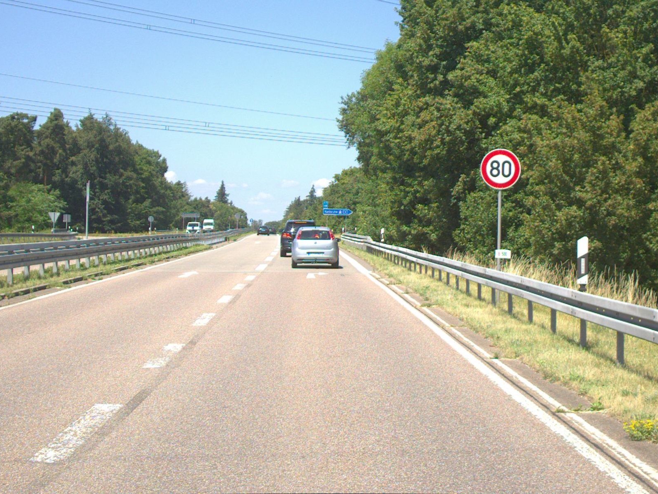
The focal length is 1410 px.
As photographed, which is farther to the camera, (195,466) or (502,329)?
(502,329)

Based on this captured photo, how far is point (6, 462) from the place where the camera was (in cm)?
911

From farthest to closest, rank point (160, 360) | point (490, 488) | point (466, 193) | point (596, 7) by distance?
1. point (466, 193)
2. point (596, 7)
3. point (160, 360)
4. point (490, 488)

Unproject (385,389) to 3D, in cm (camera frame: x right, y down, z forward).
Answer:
(53, 132, 1320)

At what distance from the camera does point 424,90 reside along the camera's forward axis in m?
55.1

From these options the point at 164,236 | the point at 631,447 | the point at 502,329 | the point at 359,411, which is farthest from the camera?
the point at 164,236

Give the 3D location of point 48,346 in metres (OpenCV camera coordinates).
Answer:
(-3.49, 1.23, 17.57)

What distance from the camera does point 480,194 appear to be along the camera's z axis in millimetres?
50528

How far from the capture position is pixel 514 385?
13.6 meters

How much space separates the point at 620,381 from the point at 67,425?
529 cm

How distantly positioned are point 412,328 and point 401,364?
5.05 meters

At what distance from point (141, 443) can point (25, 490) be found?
1866 mm

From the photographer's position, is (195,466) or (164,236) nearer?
(195,466)

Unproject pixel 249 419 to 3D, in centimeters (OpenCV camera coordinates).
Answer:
(-63, 135, 1114)

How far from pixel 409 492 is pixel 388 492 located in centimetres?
13

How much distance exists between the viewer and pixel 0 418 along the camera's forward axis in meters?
11.1

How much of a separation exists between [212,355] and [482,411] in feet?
18.1

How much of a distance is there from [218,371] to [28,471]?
624 cm

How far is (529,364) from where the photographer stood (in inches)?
619

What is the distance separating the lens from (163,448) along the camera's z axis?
9680 millimetres

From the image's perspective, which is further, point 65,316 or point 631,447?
point 65,316

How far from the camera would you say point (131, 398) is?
12394 millimetres

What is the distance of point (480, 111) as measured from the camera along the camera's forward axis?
159 ft
